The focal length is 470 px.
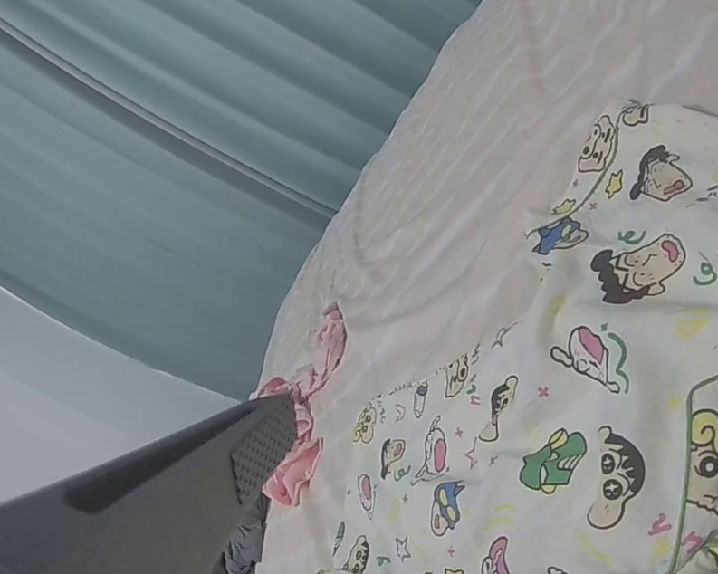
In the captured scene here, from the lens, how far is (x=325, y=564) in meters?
0.55

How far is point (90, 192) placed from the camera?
78.82 inches

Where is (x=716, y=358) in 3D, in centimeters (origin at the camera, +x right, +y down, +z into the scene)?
(15.7, 4.2, 17.5)

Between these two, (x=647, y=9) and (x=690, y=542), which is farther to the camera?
(x=647, y=9)

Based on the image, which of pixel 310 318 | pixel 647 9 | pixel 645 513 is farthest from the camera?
pixel 310 318

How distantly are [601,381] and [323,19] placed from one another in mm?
1465

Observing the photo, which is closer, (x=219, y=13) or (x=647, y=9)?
(x=647, y=9)

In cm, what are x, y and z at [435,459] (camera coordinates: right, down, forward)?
(5.9, 14.9, 40.5)

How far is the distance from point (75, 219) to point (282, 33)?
4.521 feet

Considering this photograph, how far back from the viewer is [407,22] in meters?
1.34

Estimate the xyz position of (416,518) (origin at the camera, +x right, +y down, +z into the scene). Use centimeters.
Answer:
(4.0, 20.0, 40.0)

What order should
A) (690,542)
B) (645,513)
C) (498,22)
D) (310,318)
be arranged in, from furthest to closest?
(310,318) > (498,22) > (645,513) > (690,542)

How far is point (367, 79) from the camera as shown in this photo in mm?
1492

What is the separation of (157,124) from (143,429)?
1746mm

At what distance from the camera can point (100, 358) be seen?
2778mm

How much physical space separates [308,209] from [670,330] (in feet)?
5.79

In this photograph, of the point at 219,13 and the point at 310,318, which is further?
the point at 219,13

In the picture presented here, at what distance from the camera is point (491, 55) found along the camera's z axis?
2.324ft

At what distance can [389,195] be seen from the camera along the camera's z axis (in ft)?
3.22

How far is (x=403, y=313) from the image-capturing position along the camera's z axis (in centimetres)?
60.5

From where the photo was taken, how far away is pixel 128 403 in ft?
8.93

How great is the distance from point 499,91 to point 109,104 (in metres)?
1.65

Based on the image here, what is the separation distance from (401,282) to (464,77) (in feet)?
1.43
